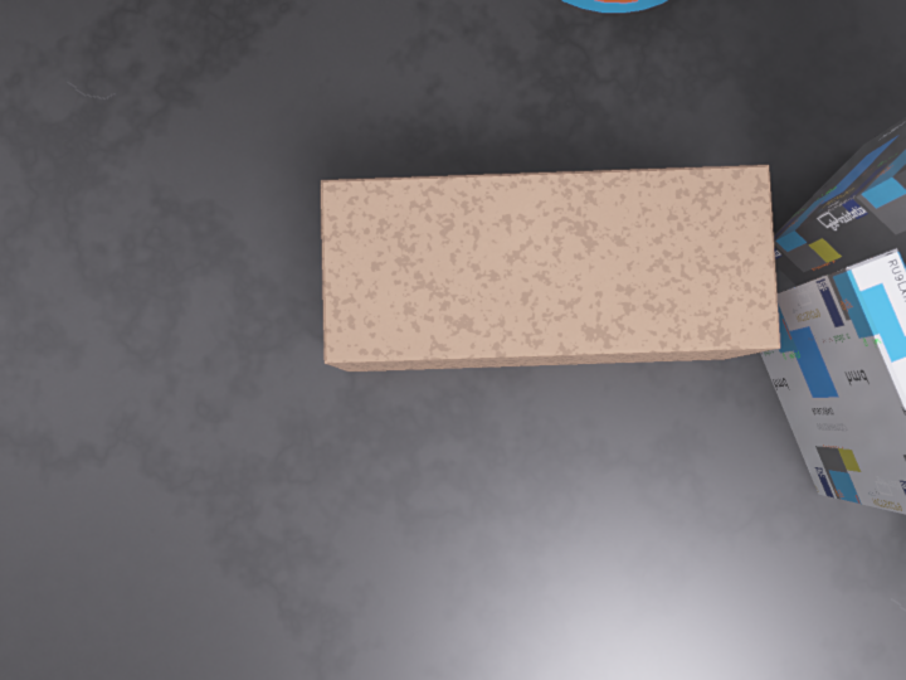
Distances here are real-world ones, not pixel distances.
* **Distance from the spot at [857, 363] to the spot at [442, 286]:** 104 millimetres
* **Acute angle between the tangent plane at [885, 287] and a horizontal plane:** 0 deg
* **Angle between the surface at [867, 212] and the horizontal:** 90 deg
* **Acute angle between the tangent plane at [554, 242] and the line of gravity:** 90 deg
